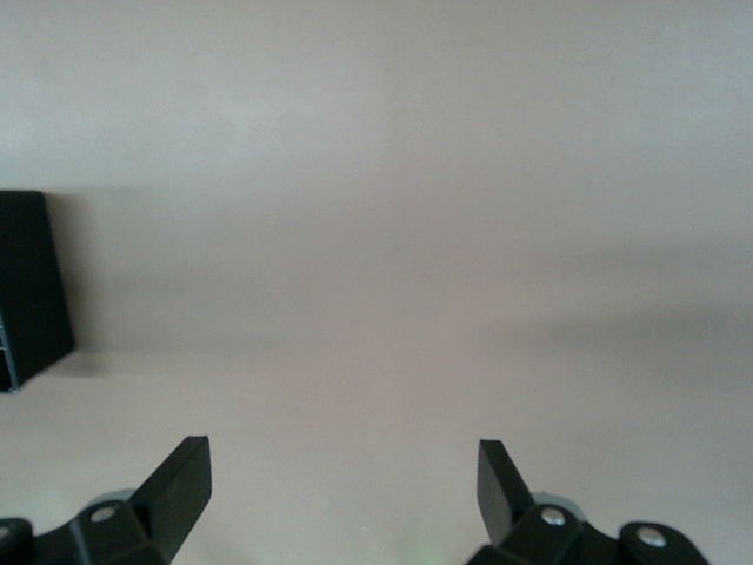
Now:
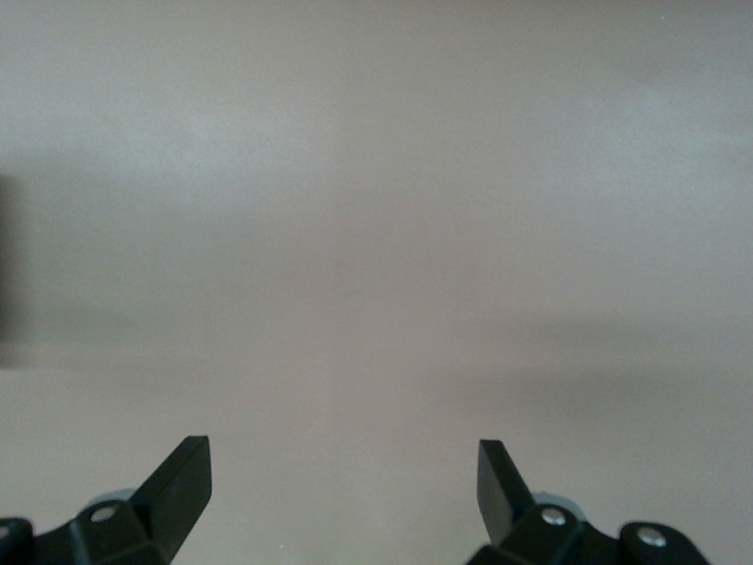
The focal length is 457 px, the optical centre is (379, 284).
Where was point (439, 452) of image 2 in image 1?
[519, 438]
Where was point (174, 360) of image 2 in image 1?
[241, 359]
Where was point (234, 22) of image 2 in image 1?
out of view
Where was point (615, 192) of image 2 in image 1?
[717, 138]
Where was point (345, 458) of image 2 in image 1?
[420, 448]
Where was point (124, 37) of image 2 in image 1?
[152, 30]
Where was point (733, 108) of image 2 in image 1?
out of view
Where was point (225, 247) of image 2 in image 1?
[278, 242]
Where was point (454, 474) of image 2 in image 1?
[537, 461]
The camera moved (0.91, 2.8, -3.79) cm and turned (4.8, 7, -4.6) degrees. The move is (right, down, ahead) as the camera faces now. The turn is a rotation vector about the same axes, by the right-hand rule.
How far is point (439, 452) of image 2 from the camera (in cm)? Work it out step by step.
In image 1: (519, 438)
Lens distortion: small
Corrected for the turn = (519, 438) rotated by (-4.8, -7, 4.6) degrees = (449, 486)
Disparity in y = 486 - 452 = 34 px
Pixels from centre = 486 - 284 = 202 px
Depth = (focal length × move down - pixels from centre × move ahead) / disparity = (457 × 2.8 - 202 × (-3.79)) / 34 = (1279.6 - (-765.58)) / 34 = 2045.18 / 34 = 60.2 cm
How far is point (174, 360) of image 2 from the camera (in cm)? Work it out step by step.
In image 1: (241, 359)
Lens distortion: small
Corrected for the turn = (241, 359) rotated by (-4.8, -7, 4.6) degrees = (167, 389)
Disparity in y = 389 - 360 = 29 px
Pixels from centre = 389 - 284 = 105 px
Depth = (focal length × move down - pixels from centre × move ahead) / disparity = (457 × 2.8 - 105 × (-3.79)) / 29 = (1279.6 - (-397.95)) / 29 = 1677.55 / 29 = 57.8 cm
